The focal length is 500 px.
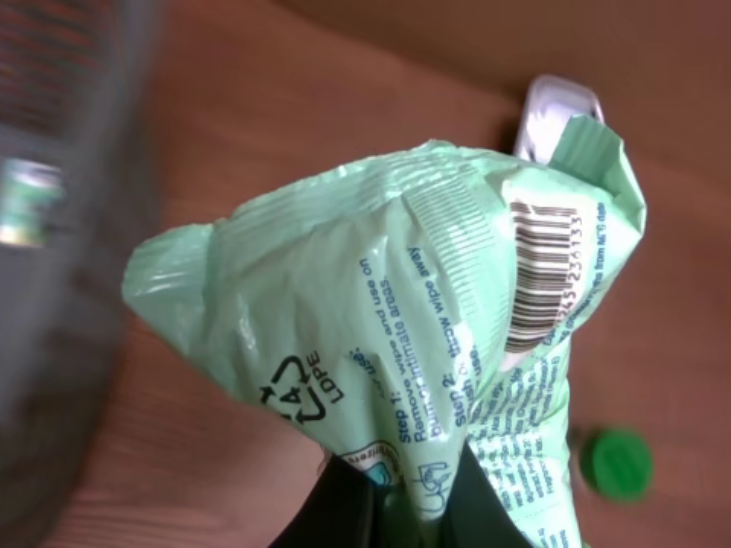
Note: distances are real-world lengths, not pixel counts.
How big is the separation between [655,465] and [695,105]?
0.421 m

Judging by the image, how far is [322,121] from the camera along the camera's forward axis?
573 mm

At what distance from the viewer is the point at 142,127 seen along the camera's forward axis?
0.531 meters

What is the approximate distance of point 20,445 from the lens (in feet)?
1.381

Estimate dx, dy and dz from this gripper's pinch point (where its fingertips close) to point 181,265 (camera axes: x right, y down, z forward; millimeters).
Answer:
(-42, -36, 4)

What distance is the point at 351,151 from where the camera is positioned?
571 millimetres

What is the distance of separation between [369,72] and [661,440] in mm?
560

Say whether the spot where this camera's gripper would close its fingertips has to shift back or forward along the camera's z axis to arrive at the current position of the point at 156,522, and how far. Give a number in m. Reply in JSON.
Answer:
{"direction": "forward", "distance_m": 0.356}

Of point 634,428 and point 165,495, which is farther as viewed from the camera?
point 634,428

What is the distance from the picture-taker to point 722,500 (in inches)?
21.61

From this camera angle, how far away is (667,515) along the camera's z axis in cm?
53.3

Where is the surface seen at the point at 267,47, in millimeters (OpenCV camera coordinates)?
(-113, -262, 583)

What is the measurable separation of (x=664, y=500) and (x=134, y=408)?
574 mm

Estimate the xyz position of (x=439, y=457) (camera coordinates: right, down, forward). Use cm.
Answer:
(1.1, 2.6, 7.0)

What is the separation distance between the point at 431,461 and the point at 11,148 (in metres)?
0.536

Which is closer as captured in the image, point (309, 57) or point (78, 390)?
point (78, 390)

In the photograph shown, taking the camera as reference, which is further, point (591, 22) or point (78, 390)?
point (591, 22)

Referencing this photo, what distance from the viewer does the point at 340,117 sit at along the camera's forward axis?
578 mm

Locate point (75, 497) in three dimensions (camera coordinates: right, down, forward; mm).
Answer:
(-251, 194, 446)

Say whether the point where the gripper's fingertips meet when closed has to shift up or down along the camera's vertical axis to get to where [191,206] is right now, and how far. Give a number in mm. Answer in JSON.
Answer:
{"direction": "up", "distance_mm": 104}

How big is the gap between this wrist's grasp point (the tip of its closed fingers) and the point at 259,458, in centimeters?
42.1

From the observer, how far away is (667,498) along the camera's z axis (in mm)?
538

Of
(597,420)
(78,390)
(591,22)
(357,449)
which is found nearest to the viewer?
(357,449)

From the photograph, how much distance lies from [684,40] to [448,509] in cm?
57.7

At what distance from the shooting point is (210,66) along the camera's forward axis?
1.854ft

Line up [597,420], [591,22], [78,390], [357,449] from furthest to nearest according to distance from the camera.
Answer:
[597,420] > [591,22] > [78,390] > [357,449]

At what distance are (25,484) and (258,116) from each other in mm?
405
